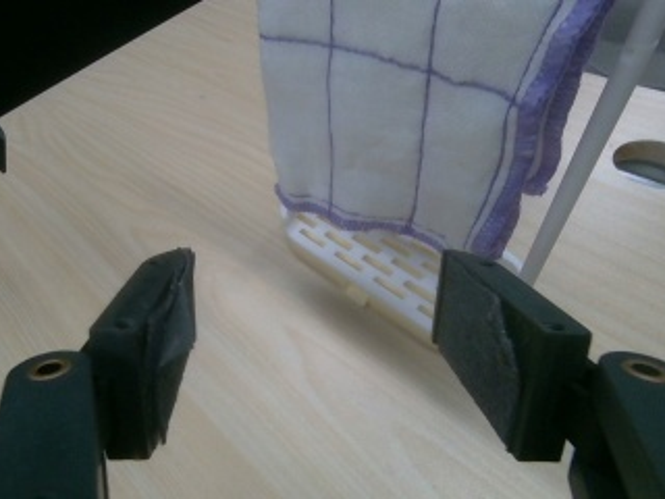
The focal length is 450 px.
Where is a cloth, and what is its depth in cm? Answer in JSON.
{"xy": [422, 88], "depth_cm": 16.5}
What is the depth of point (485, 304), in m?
0.08
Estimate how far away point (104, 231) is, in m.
0.36
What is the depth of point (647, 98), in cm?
34.9
